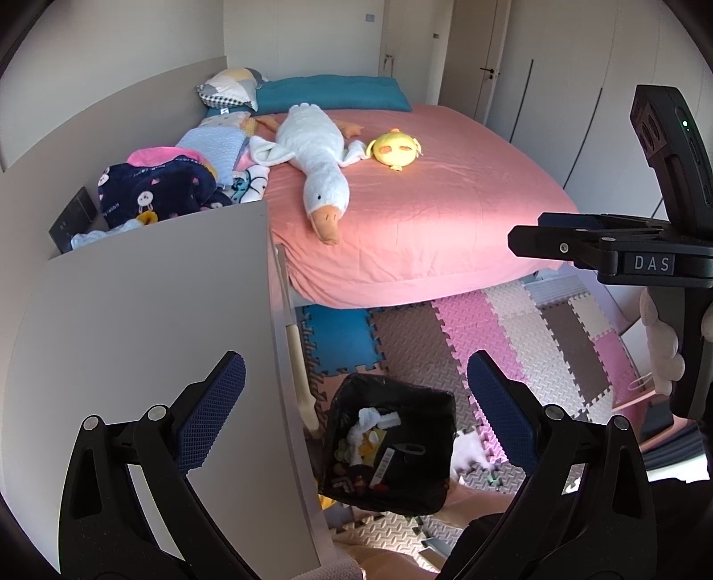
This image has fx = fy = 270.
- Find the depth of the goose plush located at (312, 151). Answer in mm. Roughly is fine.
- 877 millimeters.
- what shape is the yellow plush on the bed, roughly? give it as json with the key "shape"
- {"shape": "round"}
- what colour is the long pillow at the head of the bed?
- the long pillow is teal.
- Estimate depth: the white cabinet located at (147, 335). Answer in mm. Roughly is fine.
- 217 millimeters.
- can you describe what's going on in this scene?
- it's a bedroom with a big bed, a couple of stuffed animals on it and a pile of clothes and fabric off to the left. the floor is covered in interlocking foam mats, and there's an open bin with some trash in it near the front. black gripper parts poke in at the bottom, and another black device is held up on the right.
